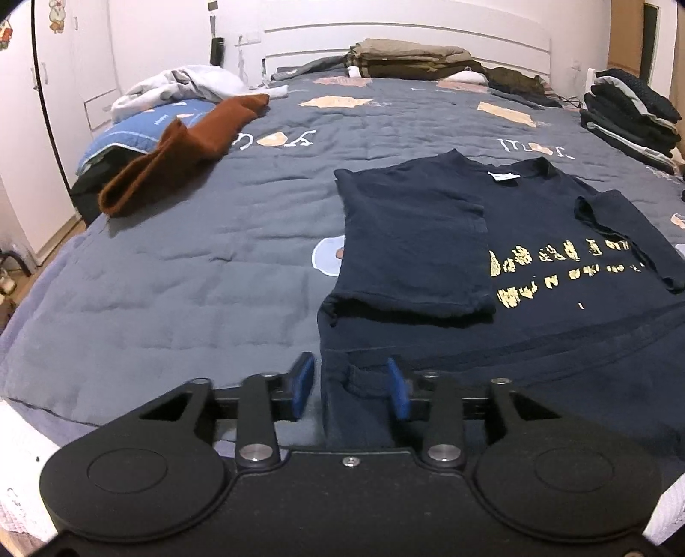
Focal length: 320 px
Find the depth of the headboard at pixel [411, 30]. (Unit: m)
The z-distance from the camera to the headboard at pixel [411, 30] is 1.315 metres.

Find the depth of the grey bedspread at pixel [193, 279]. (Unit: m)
The z-distance from the camera to the grey bedspread at pixel [193, 279] is 0.260 metres.

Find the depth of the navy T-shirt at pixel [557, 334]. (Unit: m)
The z-distance from the camera to the navy T-shirt at pixel [557, 334] is 0.203 metres.

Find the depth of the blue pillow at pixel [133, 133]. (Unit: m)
The z-distance from the camera to the blue pillow at pixel [133, 133] is 0.621 metres.

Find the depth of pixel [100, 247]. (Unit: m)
The z-distance from the camera to pixel [100, 247] is 0.305 metres.

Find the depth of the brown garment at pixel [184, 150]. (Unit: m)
The z-distance from the camera to the brown garment at pixel [184, 150] is 0.370 metres.

